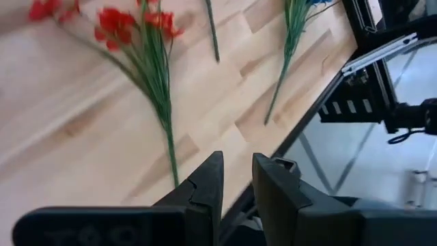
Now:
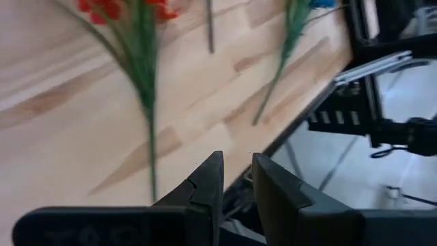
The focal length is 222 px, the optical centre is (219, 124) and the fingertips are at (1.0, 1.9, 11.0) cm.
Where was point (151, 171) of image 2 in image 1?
[174, 178]
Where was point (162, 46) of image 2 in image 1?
[171, 61]
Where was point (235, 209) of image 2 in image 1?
[254, 207]
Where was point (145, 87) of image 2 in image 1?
[160, 101]
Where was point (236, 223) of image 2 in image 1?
[258, 221]
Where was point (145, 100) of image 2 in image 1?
[160, 113]
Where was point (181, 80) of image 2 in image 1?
[192, 91]
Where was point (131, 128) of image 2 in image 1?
[151, 140]
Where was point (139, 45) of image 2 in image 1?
[151, 64]
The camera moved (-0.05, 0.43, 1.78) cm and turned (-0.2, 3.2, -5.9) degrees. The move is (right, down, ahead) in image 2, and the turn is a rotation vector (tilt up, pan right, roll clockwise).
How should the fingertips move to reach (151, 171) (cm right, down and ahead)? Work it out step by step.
Match in image 1: (174, 178)
Lens distortion: small
Without the rotation = (174, 178) rotated by (0.2, -3.2, 5.9) degrees = (156, 172)
Shift in x = 156 - 151 = 5 px, too small to triangulate
Estimated depth ~ 26.6 cm
Right of the camera = (x - centre x) * depth / focal length = (151 - 219) * 26.6 / 222 = -8.1 cm
Down from the camera = (y - centre y) * depth / focal length = (171 - 124) * 26.6 / 222 = 5.6 cm
Offset = (right, down, depth) - fingertips = (-8.1, 5.6, 26.6) - (1.0, 1.9, 11.0) = (-9.1, 3.7, 15.6) cm
Between the fingers? no
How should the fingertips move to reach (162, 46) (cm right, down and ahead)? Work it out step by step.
Match in image 1: (171, 61)
Lens distortion: small
Without the rotation = (171, 61) rotated by (0.2, -3.2, 5.9) degrees = (165, 54)
Shift in y = 54 - 46 = 8 px, too small to triangulate
Estimated depth ~ 26.3 cm
Right of the camera ~ -6.9 cm
Down from the camera ~ -9.4 cm
Offset = (right, down, depth) - fingertips = (-6.9, -9.4, 26.3) - (1.0, 1.9, 11.0) = (-7.9, -11.3, 15.3) cm
Between the fingers? no
